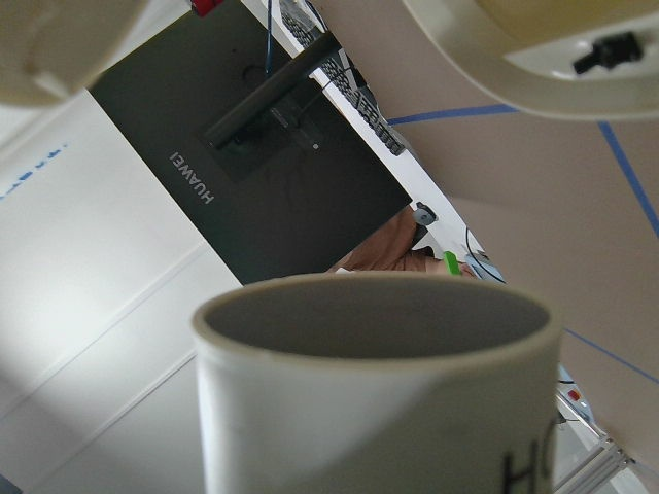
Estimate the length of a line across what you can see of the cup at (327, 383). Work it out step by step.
True size ≈ 6.9 cm
Endpoints: (199, 383), (554, 383)
Size in the image = 554 − 199 = 355 px
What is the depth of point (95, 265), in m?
2.537
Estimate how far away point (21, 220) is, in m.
2.434
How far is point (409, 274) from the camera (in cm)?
14.9
